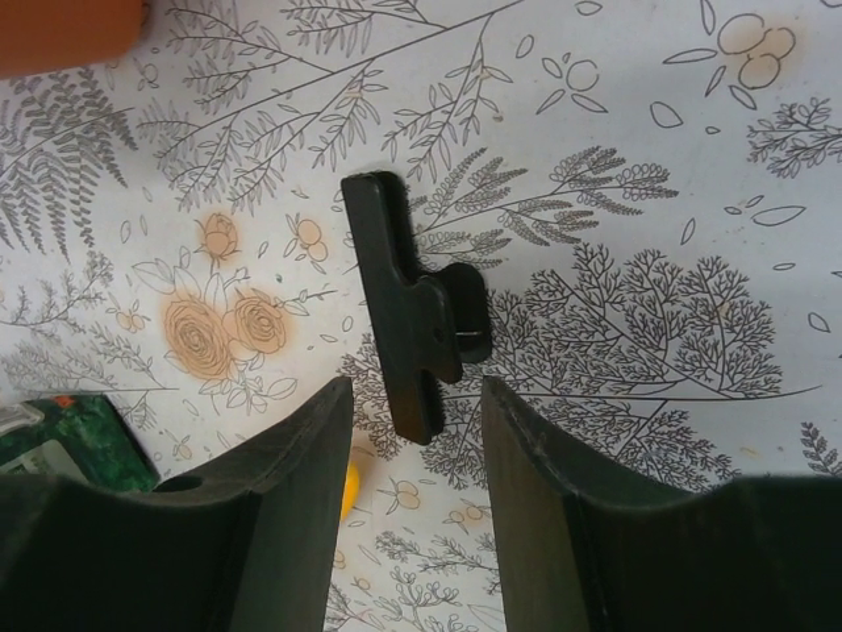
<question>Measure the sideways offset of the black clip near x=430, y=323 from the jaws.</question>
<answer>0.004 metres to the right</answer>
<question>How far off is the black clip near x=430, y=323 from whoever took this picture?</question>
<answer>0.167 metres</answer>
